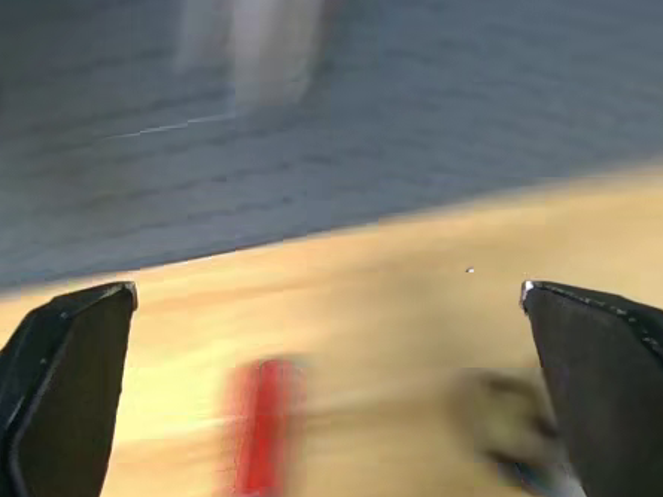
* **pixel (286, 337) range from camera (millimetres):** 322
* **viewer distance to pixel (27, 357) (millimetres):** 69
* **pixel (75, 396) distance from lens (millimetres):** 74
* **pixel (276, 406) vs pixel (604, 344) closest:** pixel (604, 344)
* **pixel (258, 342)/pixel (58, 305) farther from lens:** pixel (258, 342)
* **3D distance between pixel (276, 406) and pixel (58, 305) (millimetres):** 226
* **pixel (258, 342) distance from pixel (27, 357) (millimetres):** 254
